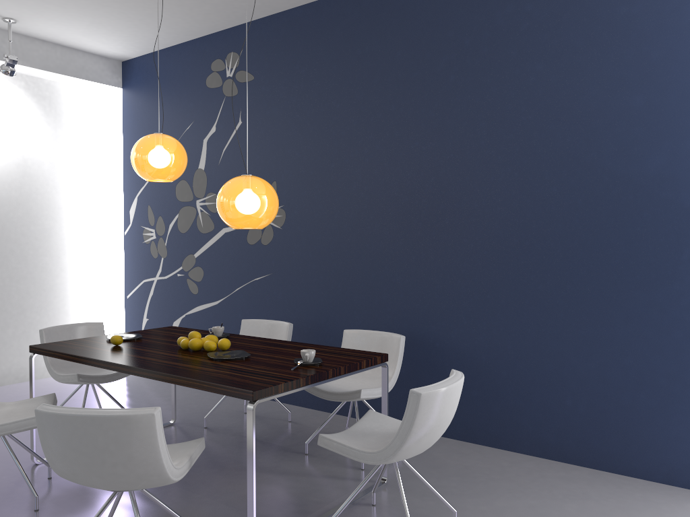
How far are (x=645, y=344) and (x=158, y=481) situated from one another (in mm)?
2859

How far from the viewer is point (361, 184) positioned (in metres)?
4.83

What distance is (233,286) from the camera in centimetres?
575

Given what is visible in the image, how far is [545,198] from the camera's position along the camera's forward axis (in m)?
3.95

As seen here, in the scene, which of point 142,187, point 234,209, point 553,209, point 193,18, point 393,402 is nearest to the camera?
point 234,209

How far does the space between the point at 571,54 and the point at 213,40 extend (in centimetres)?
350

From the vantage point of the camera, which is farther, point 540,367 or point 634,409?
point 540,367

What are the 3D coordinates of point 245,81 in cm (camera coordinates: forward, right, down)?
(559, -93, -166)

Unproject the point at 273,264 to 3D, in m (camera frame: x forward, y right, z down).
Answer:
(5.42, -0.65, 0.06)

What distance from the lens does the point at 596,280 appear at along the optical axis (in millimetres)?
3769

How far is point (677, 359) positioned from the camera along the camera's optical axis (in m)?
3.51

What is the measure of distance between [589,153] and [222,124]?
346 centimetres

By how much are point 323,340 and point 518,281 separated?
1794 millimetres

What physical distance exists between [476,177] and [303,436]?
229 centimetres

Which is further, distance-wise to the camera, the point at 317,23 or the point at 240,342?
the point at 317,23

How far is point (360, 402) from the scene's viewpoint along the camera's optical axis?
4.88 metres

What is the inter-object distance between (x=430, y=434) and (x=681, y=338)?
5.90 feet

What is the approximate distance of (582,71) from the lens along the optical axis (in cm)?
379

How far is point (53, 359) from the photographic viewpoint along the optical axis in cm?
450

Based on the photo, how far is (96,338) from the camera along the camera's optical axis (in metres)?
4.14

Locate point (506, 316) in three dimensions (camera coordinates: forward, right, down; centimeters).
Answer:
(413, 111, 40)

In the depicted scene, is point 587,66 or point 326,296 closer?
point 587,66

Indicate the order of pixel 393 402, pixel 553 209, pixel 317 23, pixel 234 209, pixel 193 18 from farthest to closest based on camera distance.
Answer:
pixel 193 18, pixel 317 23, pixel 393 402, pixel 553 209, pixel 234 209
